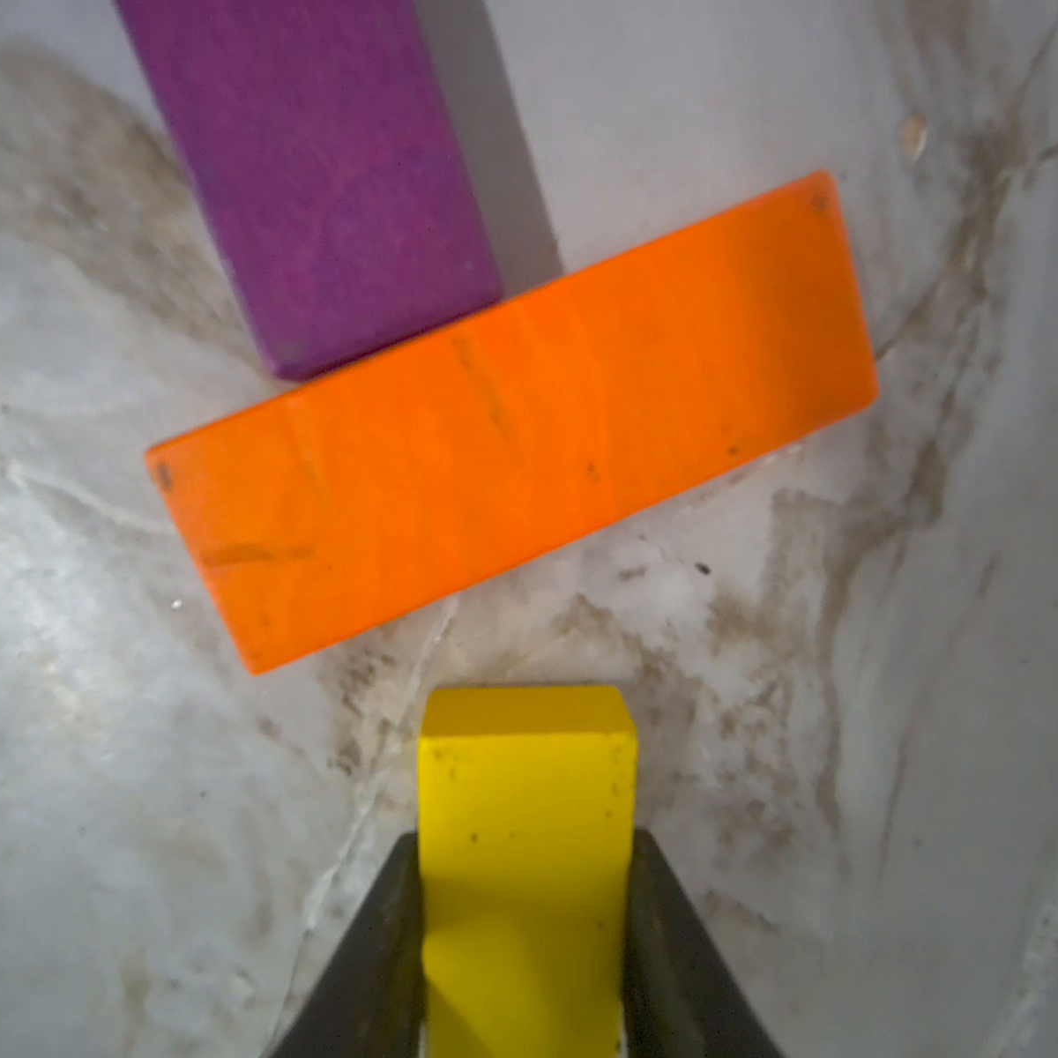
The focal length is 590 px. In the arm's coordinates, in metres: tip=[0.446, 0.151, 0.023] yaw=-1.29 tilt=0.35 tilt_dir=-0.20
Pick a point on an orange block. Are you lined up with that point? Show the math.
Orange block: at (506, 423)
Where the gripper would land: (529, 863)
Gap right in the picture ~ -0.005 m
Gap up in the picture ~ 0.065 m
Picture right, in the arm's axes = (cos(yaw), sin(yaw)) = (cos(-1.29), sin(-1.29)) = (0.277, -0.961)
Picture up, in the arm's axes = (-sin(yaw), cos(yaw)) = (0.961, 0.277)
Move = gap right * picture right + gap up * picture up = -0.005 * (0.277, -0.961) + 0.065 * (0.961, 0.277) = (0.061, 0.023) m
Target = tip + move = (0.446, 0.151) + (0.061, 0.023) = (0.507, 0.174) m
Length of the move = sqrt(0.061**2 + 0.023**2) = 0.065 m
Lined up (within 0.02 m)? 0.065 >= 0.02, so no
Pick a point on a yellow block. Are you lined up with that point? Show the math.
Yellow block: at (527, 762)
Where the gripper would land: (529, 863)
Gap right in the picture ~ -0.002 m
Gap up in the picture ~ 0.023 m
Picture right, in the arm's axes = (cos(yaw), sin(yaw)) = (cos(-1.29), sin(-1.29)) = (0.277, -0.961)
Picture up, in the arm's axes = (-sin(yaw), cos(yaw)) = (0.961, 0.277)
Move = gap right * picture right + gap up * picture up = -0.002 * (0.277, -0.961) + 0.023 * (0.961, 0.277) = (0.022, 0.008) m
Target = tip + move = (0.446, 0.151) + (0.022, 0.008) = (0.468, 0.159) m
Length of the move = sqrt(0.022**2 + 0.008**2) = 0.023 m
Lined up (within 0.02 m)? 0.023 >= 0.02, so no
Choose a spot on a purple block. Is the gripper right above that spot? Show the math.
Purple block: at (312, 183)
Where the gripper would land: (529, 863)
Gap right in the picture ~ -0.026 m
Gap up in the picture ~ 0.089 m
Picture right, in the arm's axes = (cos(yaw), sin(yaw)) = (cos(-1.29), sin(-1.29)) = (0.277, -0.961)
Picture up, in the arm's axes = (-sin(yaw), cos(yaw)) = (0.961, 0.277)
Move = gap right * picture right + gap up * picture up = -0.026 * (0.277, -0.961) + 0.089 * (0.961, 0.277) = (0.078, 0.050) m
Target = tip + move = (0.446, 0.151) + (0.078, 0.050) = (0.524, 0.201) m
Length of the move = sqrt(0.078**2 + 0.050**2) = 0.093 m
Lined up (within 0.02 m)? 0.093 >= 0.02, so no
